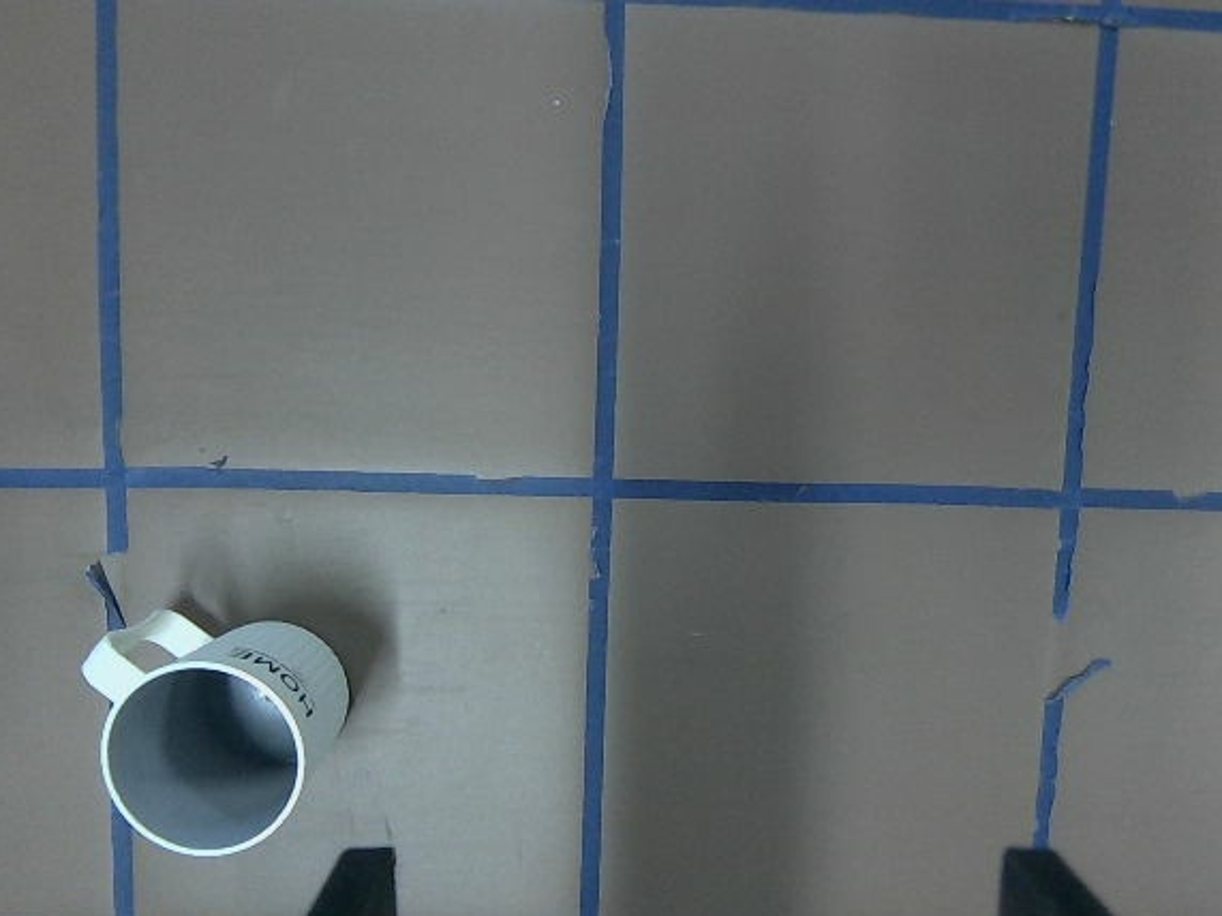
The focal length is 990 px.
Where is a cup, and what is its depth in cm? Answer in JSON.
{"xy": [215, 733], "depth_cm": 50.5}
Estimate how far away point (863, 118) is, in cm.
48.8
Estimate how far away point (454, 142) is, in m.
0.481
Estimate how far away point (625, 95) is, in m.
0.482
